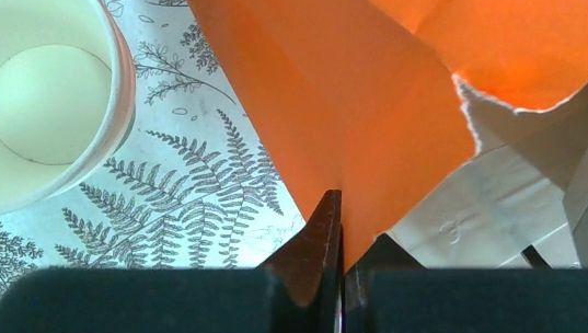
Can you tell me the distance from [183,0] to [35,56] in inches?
3.59

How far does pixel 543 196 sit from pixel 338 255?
0.300 m

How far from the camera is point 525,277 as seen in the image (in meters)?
0.033

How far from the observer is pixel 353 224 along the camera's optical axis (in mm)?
110

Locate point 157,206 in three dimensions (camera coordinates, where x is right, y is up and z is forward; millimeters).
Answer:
(-81, -24, 297)

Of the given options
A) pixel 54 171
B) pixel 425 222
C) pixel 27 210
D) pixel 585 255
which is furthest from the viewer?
pixel 425 222

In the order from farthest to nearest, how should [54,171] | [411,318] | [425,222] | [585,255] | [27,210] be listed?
[425,222] → [27,210] → [54,171] → [585,255] → [411,318]

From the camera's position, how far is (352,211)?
11.9cm

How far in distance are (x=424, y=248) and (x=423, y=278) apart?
1.004 feet

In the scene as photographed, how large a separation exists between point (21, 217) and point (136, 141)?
73 mm

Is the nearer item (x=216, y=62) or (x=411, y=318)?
(x=411, y=318)

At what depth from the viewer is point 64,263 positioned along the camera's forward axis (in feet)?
0.949

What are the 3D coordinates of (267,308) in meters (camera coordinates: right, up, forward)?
(-0.002, -0.010, 0.036)

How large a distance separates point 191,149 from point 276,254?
21.4 centimetres

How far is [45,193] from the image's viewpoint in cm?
15.0

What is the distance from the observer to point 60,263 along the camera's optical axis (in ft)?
0.948

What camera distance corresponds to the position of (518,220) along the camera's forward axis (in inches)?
13.16

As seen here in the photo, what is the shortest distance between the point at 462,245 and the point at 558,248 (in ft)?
0.263

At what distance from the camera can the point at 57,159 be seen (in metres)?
0.251

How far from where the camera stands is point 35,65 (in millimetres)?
248

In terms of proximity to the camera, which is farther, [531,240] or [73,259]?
[531,240]

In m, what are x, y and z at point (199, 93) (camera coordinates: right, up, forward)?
(-0.058, 0.046, 0.300)

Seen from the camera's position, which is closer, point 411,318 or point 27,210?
point 411,318
